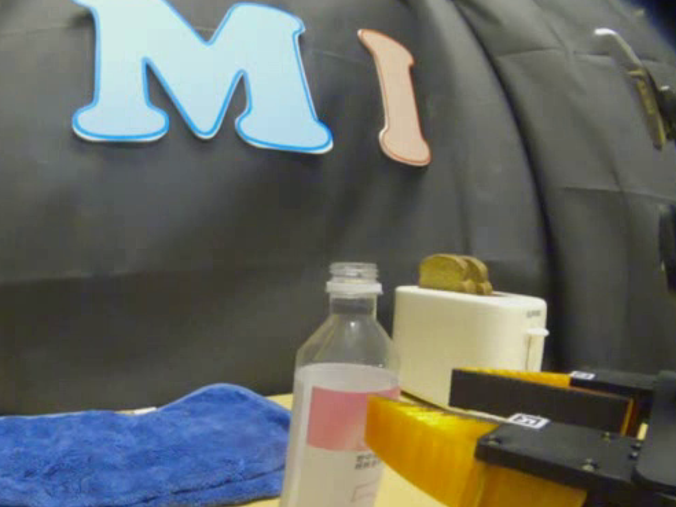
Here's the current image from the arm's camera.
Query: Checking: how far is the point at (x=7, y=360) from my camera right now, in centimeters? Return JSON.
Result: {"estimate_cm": 38.5}
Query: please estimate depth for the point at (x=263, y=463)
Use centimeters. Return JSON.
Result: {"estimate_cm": 30.7}
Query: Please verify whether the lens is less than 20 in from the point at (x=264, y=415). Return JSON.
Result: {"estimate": true}
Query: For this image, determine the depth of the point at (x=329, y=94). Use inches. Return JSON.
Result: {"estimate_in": 27.0}
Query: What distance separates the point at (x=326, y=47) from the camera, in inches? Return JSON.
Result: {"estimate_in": 27.6}
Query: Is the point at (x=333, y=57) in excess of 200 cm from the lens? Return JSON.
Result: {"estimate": false}
